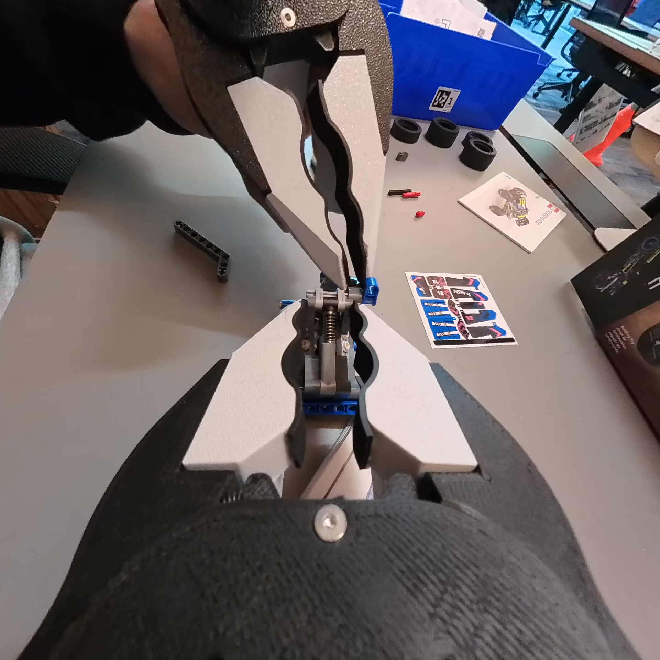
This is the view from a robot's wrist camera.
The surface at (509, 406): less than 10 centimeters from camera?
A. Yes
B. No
B. No
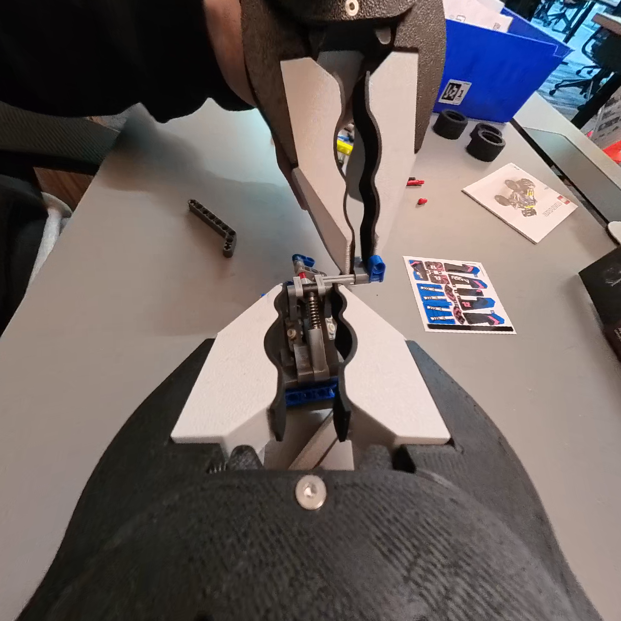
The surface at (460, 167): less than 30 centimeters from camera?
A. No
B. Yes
A. No
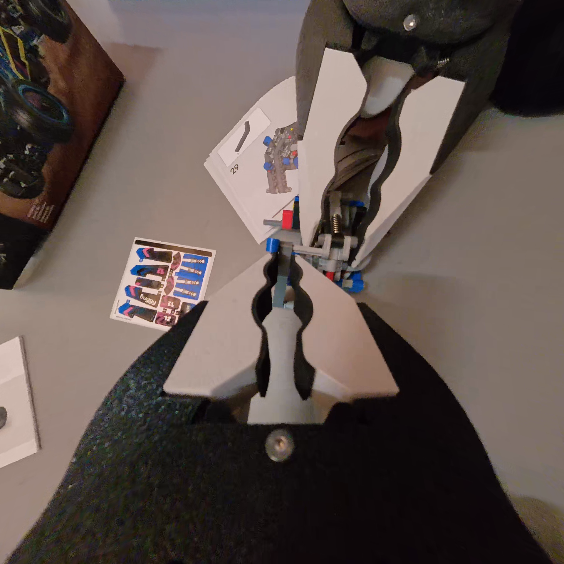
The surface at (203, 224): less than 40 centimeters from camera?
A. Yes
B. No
A. Yes
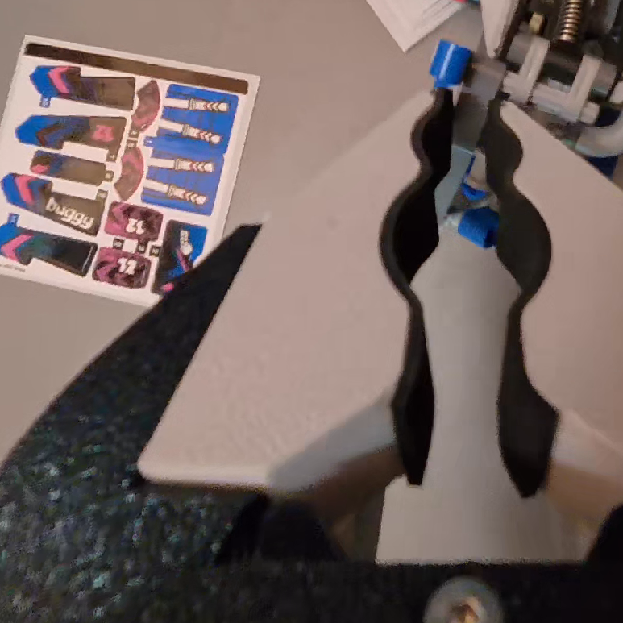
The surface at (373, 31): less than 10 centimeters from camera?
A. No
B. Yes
A. No
